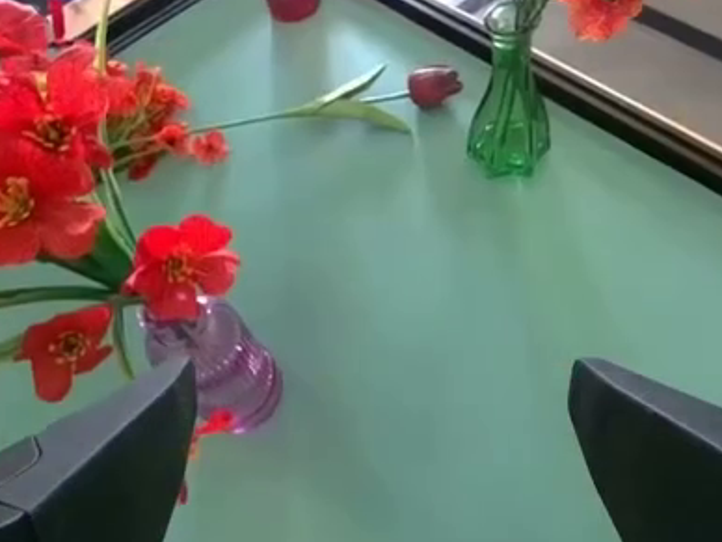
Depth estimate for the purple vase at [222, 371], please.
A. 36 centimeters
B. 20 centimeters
A
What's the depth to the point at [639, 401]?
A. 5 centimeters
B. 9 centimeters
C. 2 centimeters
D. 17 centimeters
B
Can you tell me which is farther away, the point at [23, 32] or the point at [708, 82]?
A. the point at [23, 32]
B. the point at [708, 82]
B
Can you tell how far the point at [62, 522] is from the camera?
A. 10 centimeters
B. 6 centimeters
B
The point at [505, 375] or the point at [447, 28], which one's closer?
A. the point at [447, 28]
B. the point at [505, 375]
B
